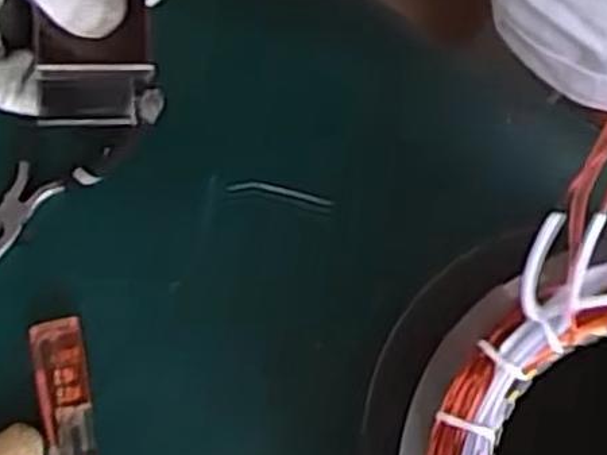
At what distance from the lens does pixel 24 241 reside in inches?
18.30

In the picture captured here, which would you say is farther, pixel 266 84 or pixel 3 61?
pixel 266 84

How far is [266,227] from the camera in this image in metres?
0.458

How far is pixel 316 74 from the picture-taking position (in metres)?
0.453

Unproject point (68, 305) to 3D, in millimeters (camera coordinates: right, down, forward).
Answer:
(-109, 35, 459)

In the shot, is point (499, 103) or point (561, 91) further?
point (561, 91)

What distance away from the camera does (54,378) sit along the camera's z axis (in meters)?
0.453

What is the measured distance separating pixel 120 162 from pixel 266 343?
0.114 meters

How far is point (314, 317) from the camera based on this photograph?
0.452m

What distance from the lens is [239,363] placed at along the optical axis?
453 millimetres

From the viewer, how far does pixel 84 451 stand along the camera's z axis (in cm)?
44.4

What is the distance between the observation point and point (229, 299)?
45.7 centimetres

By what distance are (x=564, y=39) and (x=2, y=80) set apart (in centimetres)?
32.7

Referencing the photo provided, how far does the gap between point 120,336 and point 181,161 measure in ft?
0.287

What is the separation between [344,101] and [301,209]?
0.057 meters

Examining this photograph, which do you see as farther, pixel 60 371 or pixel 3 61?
pixel 60 371

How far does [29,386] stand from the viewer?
0.454m

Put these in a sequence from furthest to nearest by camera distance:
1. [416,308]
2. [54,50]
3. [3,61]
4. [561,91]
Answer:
[561,91], [416,308], [3,61], [54,50]

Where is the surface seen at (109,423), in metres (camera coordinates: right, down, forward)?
(-0.087, 0.088, 0.450)

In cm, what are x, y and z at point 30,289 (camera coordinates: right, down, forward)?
(-12.8, 2.8, 46.2)

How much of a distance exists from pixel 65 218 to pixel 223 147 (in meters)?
0.082

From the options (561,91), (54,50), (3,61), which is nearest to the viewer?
(54,50)

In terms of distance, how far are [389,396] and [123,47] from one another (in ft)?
0.755
